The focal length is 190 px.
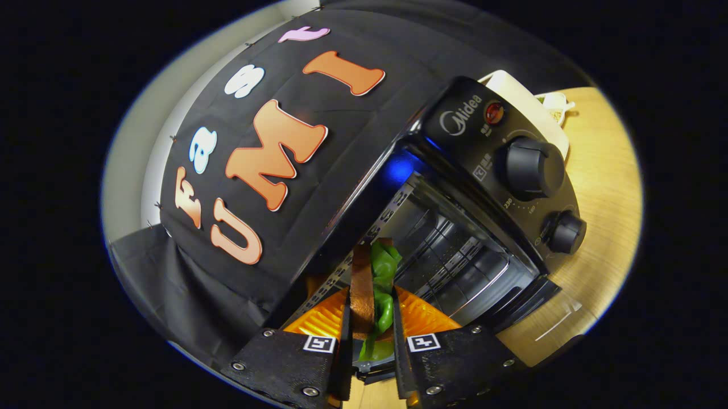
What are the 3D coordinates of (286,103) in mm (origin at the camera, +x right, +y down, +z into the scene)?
(-272, -407, 465)

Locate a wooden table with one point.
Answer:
(603, 187)

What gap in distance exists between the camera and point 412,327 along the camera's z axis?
0.263 feet

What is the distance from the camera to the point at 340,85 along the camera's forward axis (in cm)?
44.7

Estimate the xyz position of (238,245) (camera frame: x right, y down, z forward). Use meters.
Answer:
(-0.532, 0.153, 0.608)

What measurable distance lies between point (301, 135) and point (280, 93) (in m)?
0.223

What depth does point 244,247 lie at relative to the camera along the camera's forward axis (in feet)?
1.996

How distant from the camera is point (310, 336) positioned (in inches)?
2.51

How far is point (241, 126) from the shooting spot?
0.485m

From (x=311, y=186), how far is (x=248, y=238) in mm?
358

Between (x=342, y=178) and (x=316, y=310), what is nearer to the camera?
(x=316, y=310)

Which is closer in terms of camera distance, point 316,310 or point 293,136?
point 316,310

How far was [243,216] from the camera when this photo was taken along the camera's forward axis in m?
0.573

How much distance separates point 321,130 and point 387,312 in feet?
1.793

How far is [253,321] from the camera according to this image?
0.599 metres

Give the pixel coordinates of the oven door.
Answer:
(522, 306)

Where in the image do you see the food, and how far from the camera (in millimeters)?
[369,289], 109 millimeters

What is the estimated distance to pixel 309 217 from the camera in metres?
0.563

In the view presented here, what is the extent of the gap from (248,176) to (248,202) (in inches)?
4.18

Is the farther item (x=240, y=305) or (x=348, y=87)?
(x=240, y=305)
